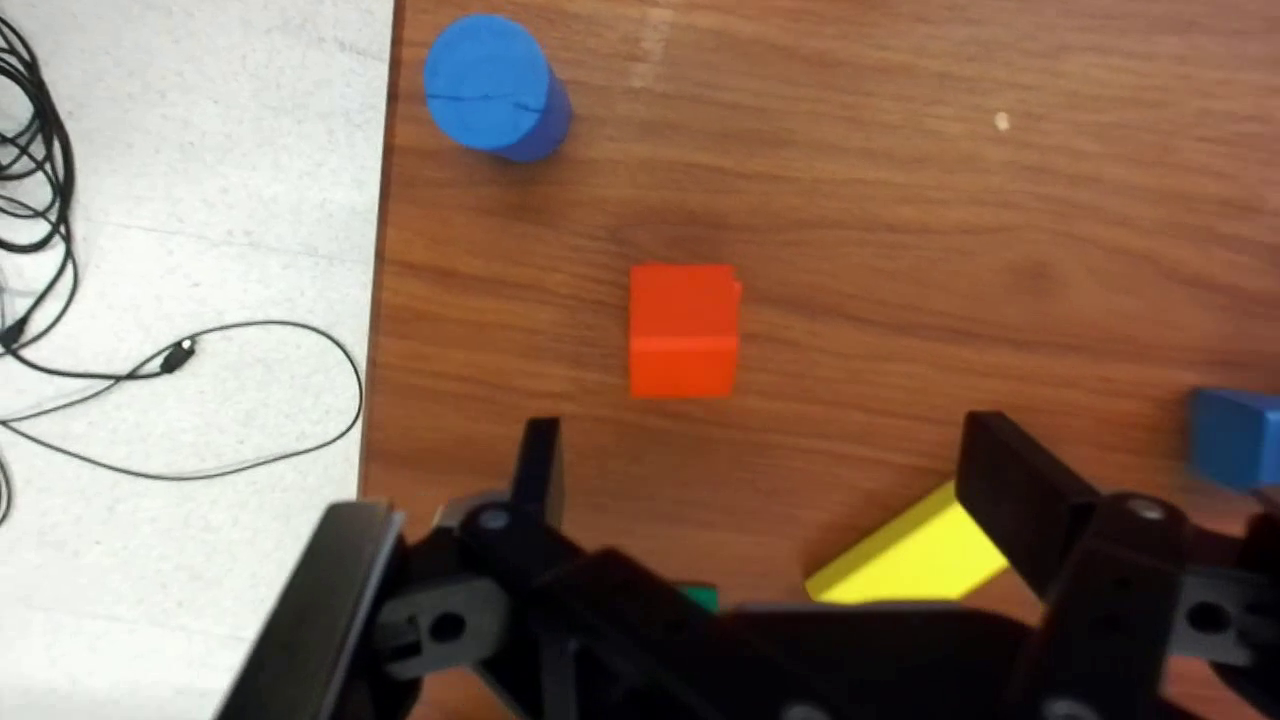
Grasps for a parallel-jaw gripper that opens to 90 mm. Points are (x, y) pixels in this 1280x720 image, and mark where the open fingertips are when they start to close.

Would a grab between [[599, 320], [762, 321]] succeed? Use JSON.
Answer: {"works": true}

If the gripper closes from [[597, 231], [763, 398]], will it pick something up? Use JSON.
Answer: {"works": true}

